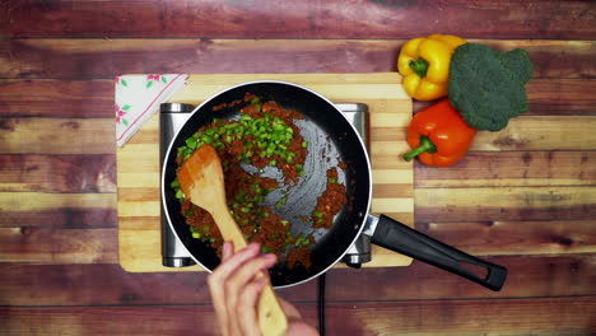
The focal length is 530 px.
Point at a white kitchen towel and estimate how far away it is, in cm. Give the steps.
Pixel: (141, 99)
Opposite edges: (116, 125), (182, 74)
Size in the image = sqrt((182 - 116)^2 + (125 - 74)^2) = 83 px
Actual size ≈ 11.2 cm
Depth = focal length * actual size / size in the image = 530 * 11.2 / 83 = 71.5 cm
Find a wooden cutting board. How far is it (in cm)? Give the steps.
Pixel: (327, 85)
Opposite edges: (119, 195), (406, 126)
Size in the image = sqrt((406 - 119)^2 + (195 - 126)^2) = 295 px
Actual size ≈ 40.1 cm
Depth = focal length * actual size / size in the image = 530 * 40.1 / 295 = 72.0 cm
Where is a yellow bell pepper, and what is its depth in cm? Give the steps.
Pixel: (427, 65)
Opposite edges: (413, 97), (441, 35)
Size in the image = sqrt((441 - 413)^2 + (97 - 35)^2) = 68 px
Actual size ≈ 9.1 cm
Depth = focal length * actual size / size in the image = 530 * 9.1 / 68 = 70.9 cm
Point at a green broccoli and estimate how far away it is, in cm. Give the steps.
Pixel: (489, 84)
Opposite edges: (480, 45), (498, 130)
Size in the image = sqrt((498 - 480)^2 + (130 - 45)^2) = 87 px
Actual size ≈ 11.1 cm
Depth = focal length * actual size / size in the image = 530 * 11.1 / 87 = 67.6 cm
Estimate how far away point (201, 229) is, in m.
0.65
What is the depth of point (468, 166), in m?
0.78
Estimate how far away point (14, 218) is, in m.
0.76
